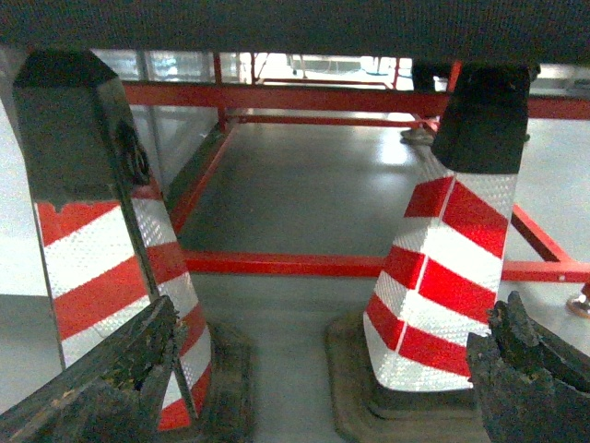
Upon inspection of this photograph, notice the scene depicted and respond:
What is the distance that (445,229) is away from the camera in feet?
1.790

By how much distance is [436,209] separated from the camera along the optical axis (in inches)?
21.38

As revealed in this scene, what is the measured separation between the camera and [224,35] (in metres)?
0.145

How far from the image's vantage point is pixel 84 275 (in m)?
0.460

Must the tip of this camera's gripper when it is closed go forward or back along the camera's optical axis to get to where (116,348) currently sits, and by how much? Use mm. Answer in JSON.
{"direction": "back", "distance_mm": 19}

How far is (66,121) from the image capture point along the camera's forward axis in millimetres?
394

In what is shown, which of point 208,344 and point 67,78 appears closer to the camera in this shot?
point 67,78

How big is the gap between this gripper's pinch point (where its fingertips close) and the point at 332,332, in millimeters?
808

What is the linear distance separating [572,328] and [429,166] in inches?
28.40

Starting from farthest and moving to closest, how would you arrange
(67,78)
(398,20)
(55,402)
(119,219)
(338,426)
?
(338,426)
(119,219)
(67,78)
(398,20)
(55,402)

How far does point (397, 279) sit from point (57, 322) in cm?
51.1

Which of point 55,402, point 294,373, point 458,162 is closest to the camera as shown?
point 55,402

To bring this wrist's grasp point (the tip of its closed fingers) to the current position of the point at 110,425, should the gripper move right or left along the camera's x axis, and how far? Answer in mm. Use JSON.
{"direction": "left", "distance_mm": 42}

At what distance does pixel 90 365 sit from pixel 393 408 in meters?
0.711

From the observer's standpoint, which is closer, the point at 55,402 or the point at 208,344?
the point at 55,402

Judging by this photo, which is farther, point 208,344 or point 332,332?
point 332,332

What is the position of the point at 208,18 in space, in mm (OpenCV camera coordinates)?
(-36, -82, 142)

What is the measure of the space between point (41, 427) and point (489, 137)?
0.543 meters

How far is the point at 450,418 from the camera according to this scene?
69.3 centimetres

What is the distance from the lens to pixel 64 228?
1.433 ft

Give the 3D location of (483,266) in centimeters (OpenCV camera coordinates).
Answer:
(27.8, 5.4, 57.6)

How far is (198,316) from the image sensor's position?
0.665 m

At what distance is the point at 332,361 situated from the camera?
80.9cm

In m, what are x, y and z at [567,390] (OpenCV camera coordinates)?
(0.051, 0.031, 0.072)

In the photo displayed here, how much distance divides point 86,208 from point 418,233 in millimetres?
463

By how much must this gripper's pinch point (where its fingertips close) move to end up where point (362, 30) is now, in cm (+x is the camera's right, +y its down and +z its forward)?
(1.4, -10.0, 4.3)

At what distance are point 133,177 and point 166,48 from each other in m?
0.341
